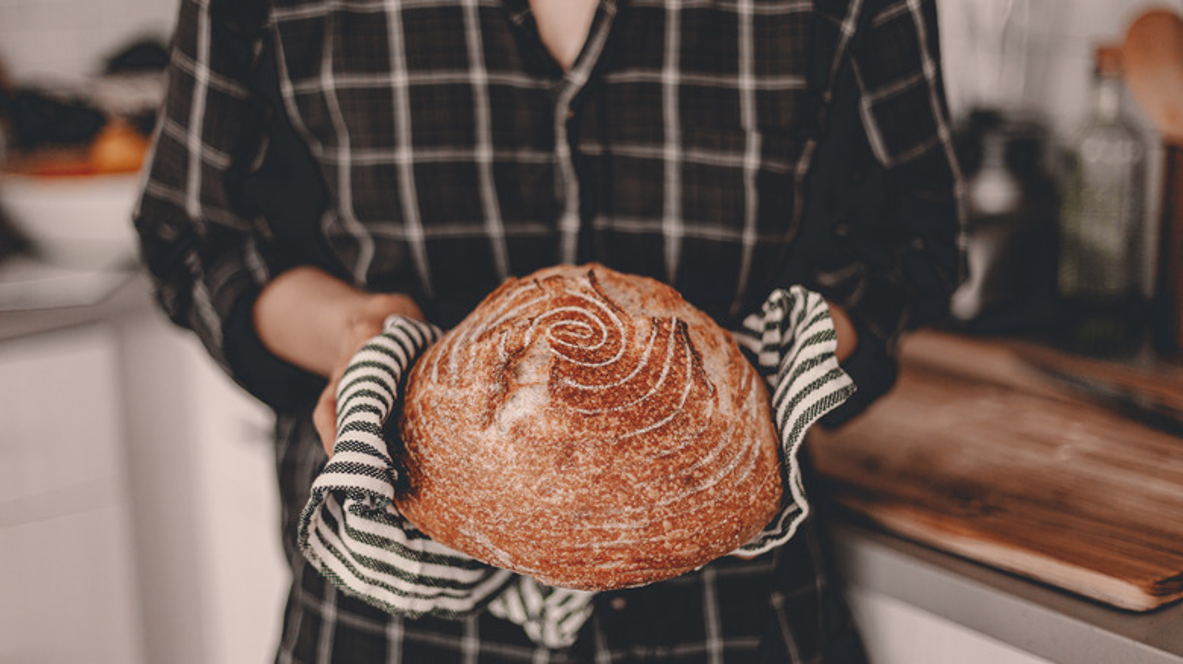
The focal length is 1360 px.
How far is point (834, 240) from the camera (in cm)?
105.5
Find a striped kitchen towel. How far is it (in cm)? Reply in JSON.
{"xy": [467, 582], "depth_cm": 87.6}
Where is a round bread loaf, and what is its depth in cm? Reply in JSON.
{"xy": [589, 432], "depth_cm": 78.7}
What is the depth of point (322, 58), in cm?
100.2
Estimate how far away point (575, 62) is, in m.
0.955
